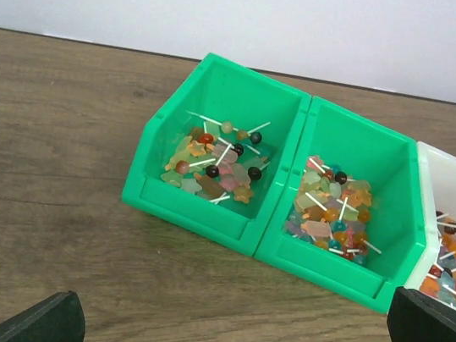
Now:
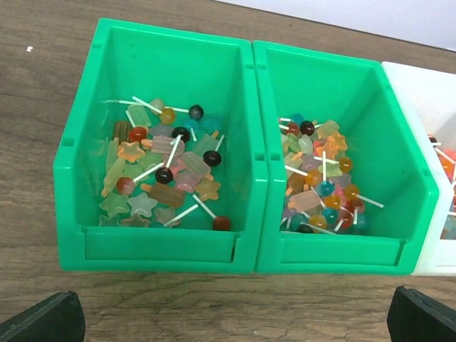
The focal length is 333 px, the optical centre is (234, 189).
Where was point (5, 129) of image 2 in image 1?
out of view
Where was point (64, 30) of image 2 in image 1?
[0, 94]
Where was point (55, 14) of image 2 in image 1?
out of view
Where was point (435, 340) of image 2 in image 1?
on the gripper
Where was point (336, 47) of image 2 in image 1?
hidden
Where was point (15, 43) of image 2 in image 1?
out of view
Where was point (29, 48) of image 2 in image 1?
out of view
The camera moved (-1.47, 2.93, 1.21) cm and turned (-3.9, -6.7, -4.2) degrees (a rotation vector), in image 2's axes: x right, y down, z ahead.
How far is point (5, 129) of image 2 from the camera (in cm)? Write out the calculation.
Match in image 1: out of view, so can't triangulate
Estimated depth ≈ 27.3 cm
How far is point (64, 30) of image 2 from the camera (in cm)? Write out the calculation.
Match in image 1: (0, 94)
Lens distortion: small
Without the rotation = (0, 94) rotated by (3.9, 6.7, 4.2) degrees = (57, 62)
Disparity in y = 62 - 30 = 32 px
Pixels from centre = 62 - 189 = -127 px
Depth = (focal length × move down - pixels from centre × move ahead) / disparity = (333 × 2.93 - (-127) × 1.21) / 32 = (975.69 - (-153.67)) / 32 = 1129.36 / 32 = 35.3 cm
